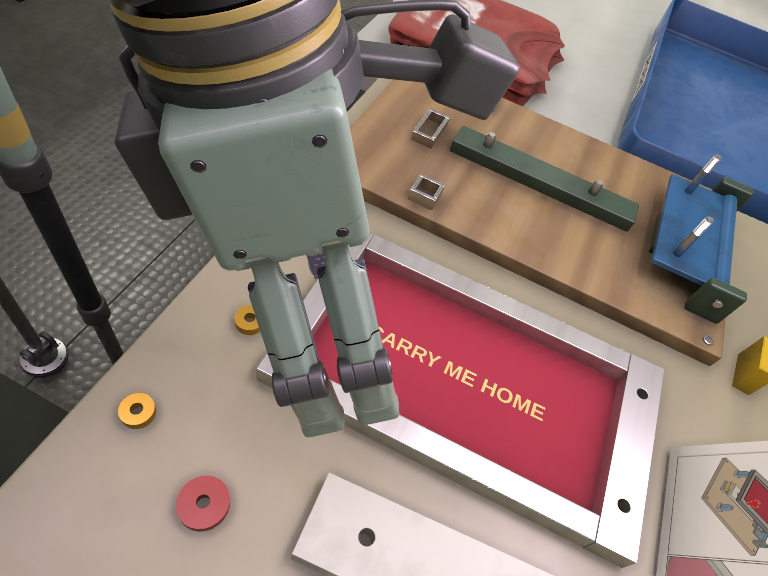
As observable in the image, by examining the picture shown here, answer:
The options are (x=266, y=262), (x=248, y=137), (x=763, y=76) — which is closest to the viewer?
(x=248, y=137)

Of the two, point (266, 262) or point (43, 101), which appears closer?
point (266, 262)

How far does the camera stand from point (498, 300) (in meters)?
0.49

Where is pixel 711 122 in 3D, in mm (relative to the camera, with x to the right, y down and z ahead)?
(501, -253, 848)

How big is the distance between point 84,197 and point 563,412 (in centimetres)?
152.9

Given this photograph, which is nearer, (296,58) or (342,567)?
(296,58)

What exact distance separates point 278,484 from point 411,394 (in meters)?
0.12

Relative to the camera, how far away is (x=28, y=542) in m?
0.34

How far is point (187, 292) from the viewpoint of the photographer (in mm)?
464

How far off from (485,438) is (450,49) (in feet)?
1.06

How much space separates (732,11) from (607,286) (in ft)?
3.08

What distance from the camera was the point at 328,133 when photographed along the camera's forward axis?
152 mm

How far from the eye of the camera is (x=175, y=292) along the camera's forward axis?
4.716ft

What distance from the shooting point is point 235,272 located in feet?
1.59

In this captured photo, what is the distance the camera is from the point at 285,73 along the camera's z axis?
0.15 metres

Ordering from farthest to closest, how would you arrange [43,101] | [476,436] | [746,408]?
[43,101]
[746,408]
[476,436]

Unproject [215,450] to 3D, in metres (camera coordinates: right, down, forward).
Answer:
(-0.120, 0.115, 0.394)

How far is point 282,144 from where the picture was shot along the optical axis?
152mm

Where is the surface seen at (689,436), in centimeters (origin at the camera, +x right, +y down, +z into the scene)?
(25.8, 12.5, 46.8)

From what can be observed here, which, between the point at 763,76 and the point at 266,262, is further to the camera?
the point at 763,76

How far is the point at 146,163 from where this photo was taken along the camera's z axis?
0.585ft

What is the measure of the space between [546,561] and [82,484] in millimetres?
320

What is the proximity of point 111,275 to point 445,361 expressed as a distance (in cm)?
123.2
